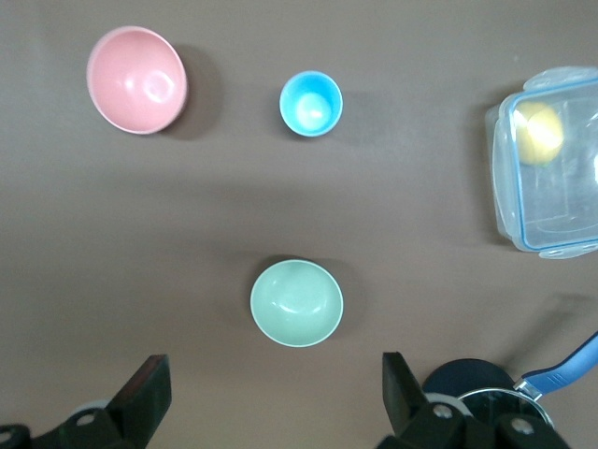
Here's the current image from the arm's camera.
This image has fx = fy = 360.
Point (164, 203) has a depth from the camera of 56.2 centimetres.
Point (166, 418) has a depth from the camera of 63.4 centimetres.
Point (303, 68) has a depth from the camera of 51.1 centimetres.
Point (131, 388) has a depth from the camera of 12.0 centimetres.
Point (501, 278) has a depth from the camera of 54.8 centimetres.
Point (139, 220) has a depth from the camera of 57.0 centimetres.
